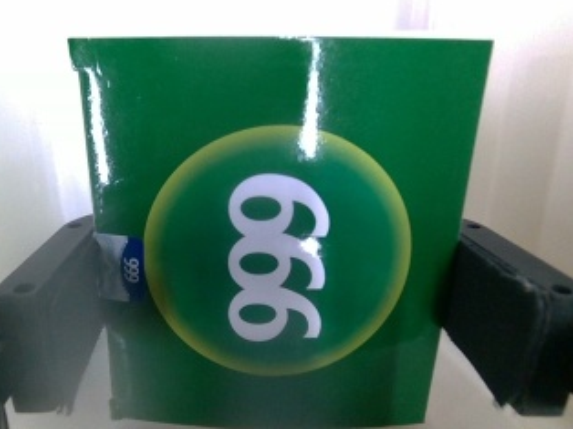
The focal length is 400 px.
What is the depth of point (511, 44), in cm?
15.8
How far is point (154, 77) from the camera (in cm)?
7.1
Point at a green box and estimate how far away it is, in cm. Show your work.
Pixel: (278, 146)
Edge pixels: (99, 232), (457, 232)
Span in the image = 457 - 99 = 358 px
Real span ~ 7.1 cm
Depth = focal length * real span / span in the image = 400 * 7.1 / 358 = 7.9 cm
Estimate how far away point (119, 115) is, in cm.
7.3
